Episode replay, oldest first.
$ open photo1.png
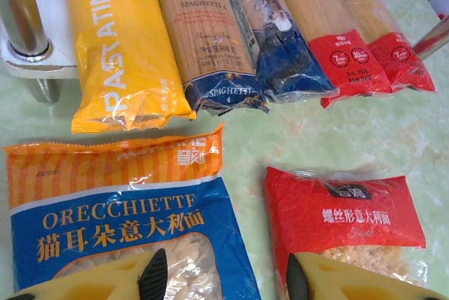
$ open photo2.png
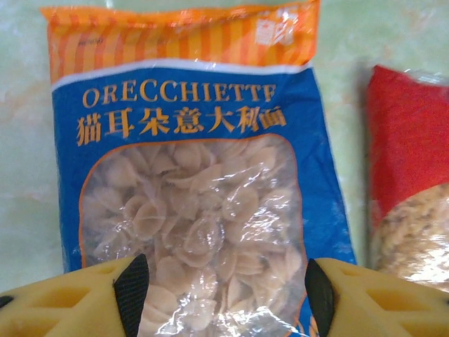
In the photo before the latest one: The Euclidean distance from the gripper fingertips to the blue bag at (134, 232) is 15 centimeters.
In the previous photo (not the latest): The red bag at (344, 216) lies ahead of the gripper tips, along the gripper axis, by 15 centimeters.
